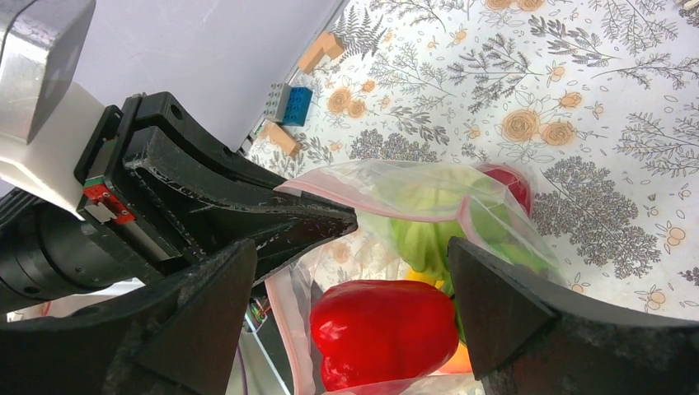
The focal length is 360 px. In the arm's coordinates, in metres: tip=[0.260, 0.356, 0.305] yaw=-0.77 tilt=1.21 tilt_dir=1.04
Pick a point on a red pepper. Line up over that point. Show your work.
Red pepper: at (384, 333)
Where the gripper would land: (504, 276)
Offset right in the picture ≈ -0.018 m
Offset up in the picture ≈ -0.040 m
Picture right, in the arm's axes = (cos(yaw), sin(yaw)) = (cos(-0.77), sin(-0.77)) = (0.718, -0.696)
Picture up, in the arm's axes = (-sin(yaw), cos(yaw)) = (0.696, 0.718)
Move = offset right · picture right + offset up · picture up = -0.018 · (0.718, -0.696) + (-0.040) · (0.696, 0.718) = (-0.041, -0.016) m
New position = tip + move = (0.260, 0.356) + (-0.041, -0.016) = (0.219, 0.340) m
Length of the move = √((-0.041)² + (-0.016)²) = 0.044 m
Lined up before the move (within 0.02 m)? 0.044 ≥ 0.02, so no
